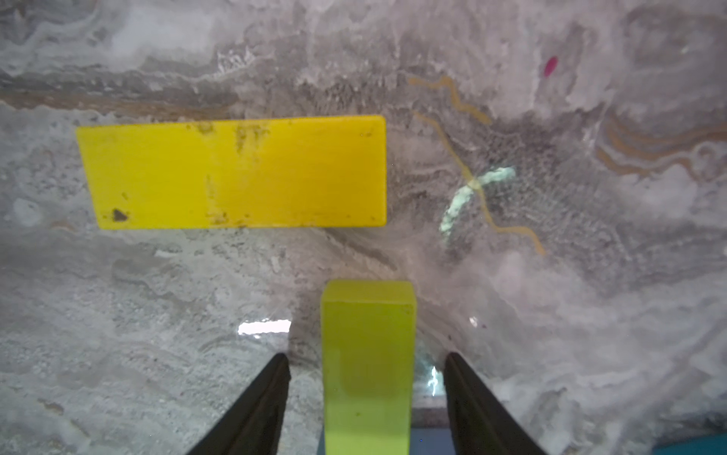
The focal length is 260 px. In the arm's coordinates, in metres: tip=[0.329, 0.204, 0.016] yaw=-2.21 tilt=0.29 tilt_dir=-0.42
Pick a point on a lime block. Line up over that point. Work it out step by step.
Lime block: at (368, 323)
Spot straight below the gripper: (365, 368)
Gap right in the picture ≈ 0.002 m
Gap up in the picture ≈ 0.025 m
Picture right, in the arm's axes = (cos(yaw), sin(yaw)) = (cos(-2.21), sin(-2.21)) = (-0.597, -0.803)
Picture up, in the arm's axes = (-sin(yaw), cos(yaw)) = (0.803, -0.597)
Move = gap right * picture right + gap up * picture up = 0.002 * (-0.597, -0.803) + 0.025 * (0.803, -0.597) = (0.019, -0.017) m
New position = tip + move = (0.329, 0.204) + (0.019, -0.017) = (0.348, 0.187) m
Length of the move = sqrt(0.019^2 + (-0.017)^2) = 0.025 m
Lined up before moving (within 0.02 m)? 0.025 >= 0.02, so no
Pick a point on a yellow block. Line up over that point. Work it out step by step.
Yellow block: at (235, 171)
Spot straight below the gripper: (365, 368)
Gap right in the picture ≈ -0.037 m
Gap up in the picture ≈ 0.068 m
Picture right, in the arm's axes = (cos(yaw), sin(yaw)) = (cos(-2.21), sin(-2.21)) = (-0.597, -0.803)
Picture up, in the arm's axes = (-sin(yaw), cos(yaw)) = (0.803, -0.597)
Move = gap right * picture right + gap up * picture up = -0.037 * (-0.597, -0.803) + 0.068 * (0.803, -0.597) = (0.077, -0.011) m
New position = tip + move = (0.329, 0.204) + (0.077, -0.011) = (0.406, 0.193) m
Length of the move = sqrt(0.077^2 + (-0.011)^2) = 0.078 m
Lined up before moving (within 0.02 m)? 0.078 >= 0.02, so no
